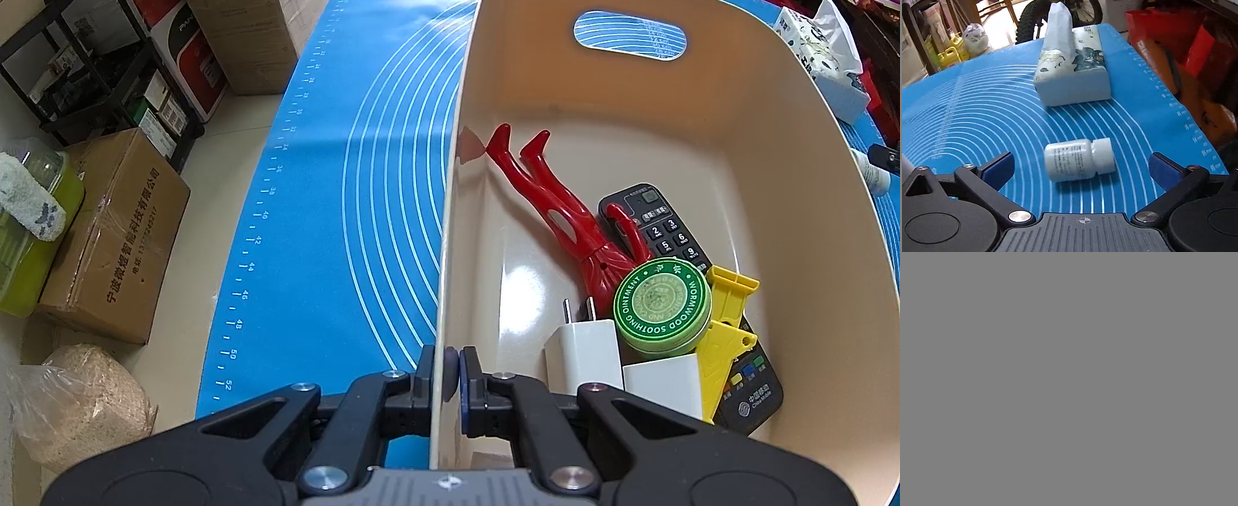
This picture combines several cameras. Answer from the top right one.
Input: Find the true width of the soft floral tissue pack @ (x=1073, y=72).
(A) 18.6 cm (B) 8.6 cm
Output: (B)
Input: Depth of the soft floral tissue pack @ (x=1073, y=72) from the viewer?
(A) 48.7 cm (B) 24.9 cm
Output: (B)
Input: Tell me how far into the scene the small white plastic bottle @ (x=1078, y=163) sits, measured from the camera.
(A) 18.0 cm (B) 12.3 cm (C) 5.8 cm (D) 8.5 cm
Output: (A)
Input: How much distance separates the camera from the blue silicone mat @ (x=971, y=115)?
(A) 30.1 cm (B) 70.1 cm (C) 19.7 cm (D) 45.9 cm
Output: (A)
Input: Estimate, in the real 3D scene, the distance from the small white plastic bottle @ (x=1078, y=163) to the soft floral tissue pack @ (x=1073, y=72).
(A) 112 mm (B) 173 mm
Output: (A)
